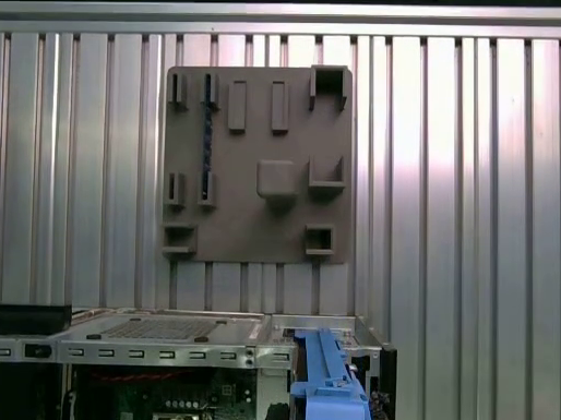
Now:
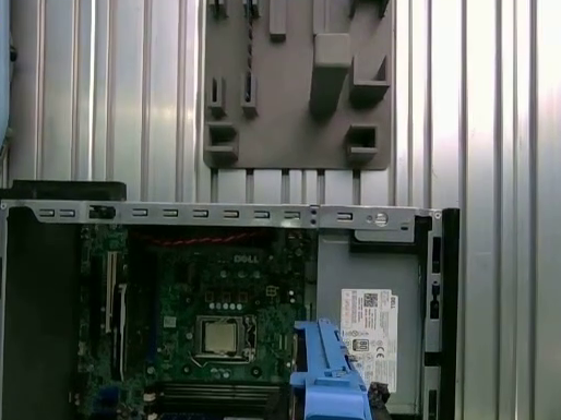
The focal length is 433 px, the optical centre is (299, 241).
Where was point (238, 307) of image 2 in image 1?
[194, 405]
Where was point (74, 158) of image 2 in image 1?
[34, 246]
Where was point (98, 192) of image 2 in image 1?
[39, 320]
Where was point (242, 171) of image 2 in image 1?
[202, 264]
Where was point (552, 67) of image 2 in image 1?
[513, 159]
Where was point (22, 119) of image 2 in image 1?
out of view
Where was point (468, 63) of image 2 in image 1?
[429, 155]
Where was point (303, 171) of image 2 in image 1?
[262, 264]
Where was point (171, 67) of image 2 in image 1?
[131, 158]
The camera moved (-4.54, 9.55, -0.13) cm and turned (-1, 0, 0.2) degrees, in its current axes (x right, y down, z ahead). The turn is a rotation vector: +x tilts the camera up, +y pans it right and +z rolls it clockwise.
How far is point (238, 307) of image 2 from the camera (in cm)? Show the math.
Same point in image 1: (194, 405)
Lens distortion: small
Without the rotation = (194, 405) rotated by (1, 0, -0.2) degrees = (195, 397)
Parallax in y = 397 - 307 = 90 px
Pixels from centre = 397 - 241 = 156 px
Depth = (focal length * move down - pixels from centre * move ahead) / parallax = (433 * 9.55 - 156 * (-0.13)) / 90 = (4135.15 - (-20.28)) / 90 = 4155.43 / 90 = 46.2 cm
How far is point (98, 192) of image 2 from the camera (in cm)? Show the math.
Same point in image 1: (39, 320)
Lens distortion: small
Without the rotation = (39, 320) rotated by (1, 0, -0.2) degrees = (40, 313)
Parallax in y = 313 - 192 = 121 px
Pixels from centre = 313 - 241 = 72 px
Depth = (focal length * move down - pixels from centre * move ahead) / parallax = (433 * 9.55 - 72 * (-0.13)) / 121 = (4135.15 - (-9.36)) / 121 = 4144.51 / 121 = 34.3 cm
